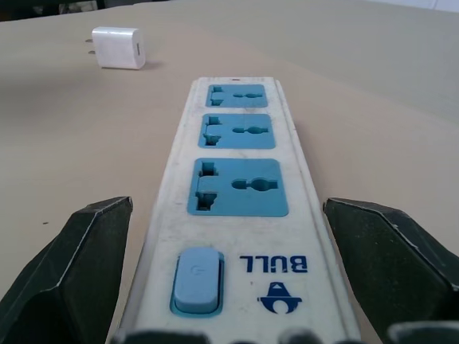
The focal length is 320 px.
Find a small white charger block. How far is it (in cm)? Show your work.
Location: (116, 48)
Opposite edges: (94, 48), (143, 48)
Size in pixels = 143 - 94 = 49 px
Physical size ≈ 4.6 cm
Distance from the camera = focal length · physical size / size in pixels = 320 · 4.6 / 49 = 30.0 cm
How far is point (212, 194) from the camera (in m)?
0.10
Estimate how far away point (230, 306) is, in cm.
7.1
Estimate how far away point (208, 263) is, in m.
0.08
